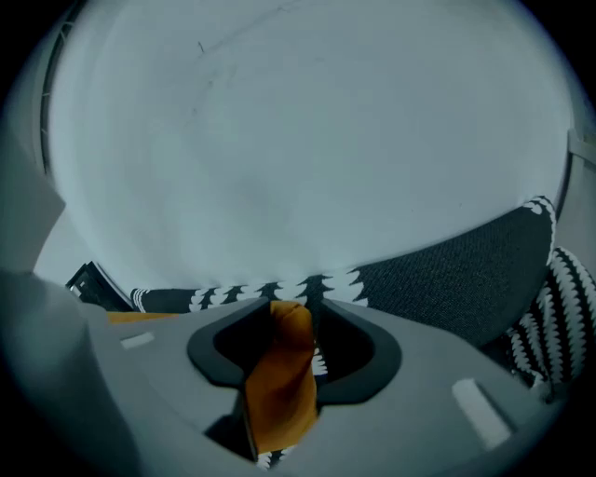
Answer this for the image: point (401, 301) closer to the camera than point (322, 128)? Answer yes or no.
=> No.
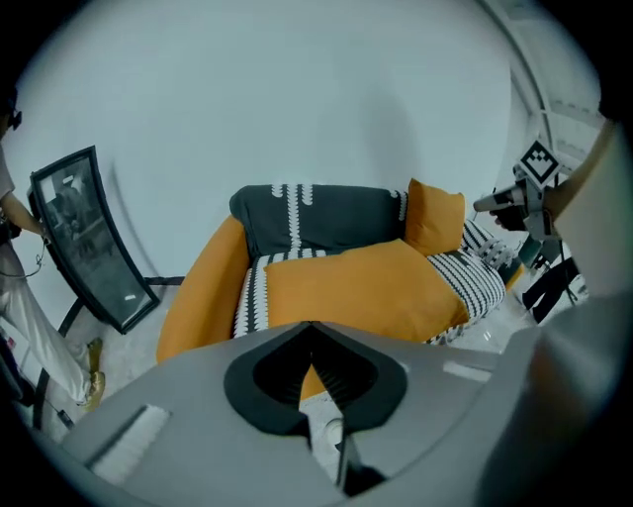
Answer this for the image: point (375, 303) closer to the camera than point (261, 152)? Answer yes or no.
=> Yes.
